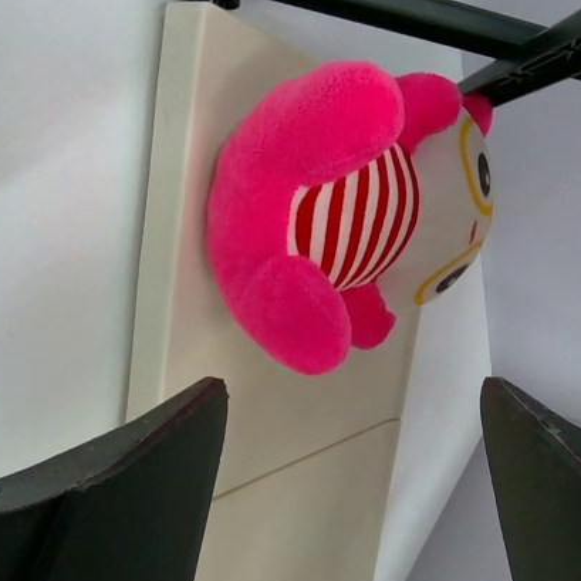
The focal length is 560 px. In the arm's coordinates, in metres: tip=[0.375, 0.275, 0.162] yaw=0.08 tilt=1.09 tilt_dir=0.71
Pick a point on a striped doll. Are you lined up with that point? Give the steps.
Striped doll: pixel (353, 196)
Going straight down, the gripper lands at: (59, 300)
Gap right in the picture ≈ 0.074 m
Gap up in the picture ≈ 0.039 m
Picture right, in the arm's axes = (cos(yaw), sin(yaw)) = (cos(0.08), sin(0.08)) = (0.997, 0.080)
Picture up, in the arm's axes = (-sin(yaw), cos(yaw)) = (-0.080, 0.997)
Move = gap right · picture right + gap up · picture up = 0.074 · (0.997, 0.080) + 0.039 · (-0.080, 0.997) = (0.071, 0.045) m
Target = tip + move = (0.375, 0.275) + (0.071, 0.045) = (0.446, 0.320) m
Distance to move = √(0.071² + 0.045²) = 0.084 m
Lined up (within 0.02 m)? 0.084 ≥ 0.02, so no
